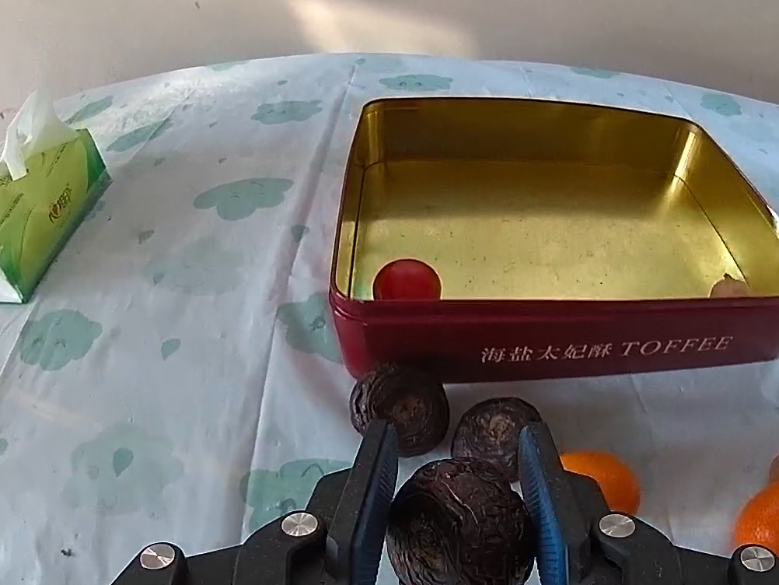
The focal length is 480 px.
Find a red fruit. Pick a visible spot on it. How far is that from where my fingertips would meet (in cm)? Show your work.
Where the fingertips would meet: at (454, 433), depth: about 13.1 cm
Red fruit: at (403, 278), depth: about 21.2 cm
Ahead = object depth - fingertip depth = 21.2 - 13.1 = 8.1 cm
Right of the fingertips: about -2.3 cm
Down from the fingertips: about -4.8 cm
Straight-line distance = sqrt(ahead^2 + right^2 + down^2) = sqrt(8.1^2 + (-2.3)^2 + (-4.8)^2) = 9.7 cm
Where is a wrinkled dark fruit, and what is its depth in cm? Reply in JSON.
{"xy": [459, 528], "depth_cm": 9.0}
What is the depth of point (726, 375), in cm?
21.5
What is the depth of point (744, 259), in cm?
26.1
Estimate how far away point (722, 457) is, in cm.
18.5
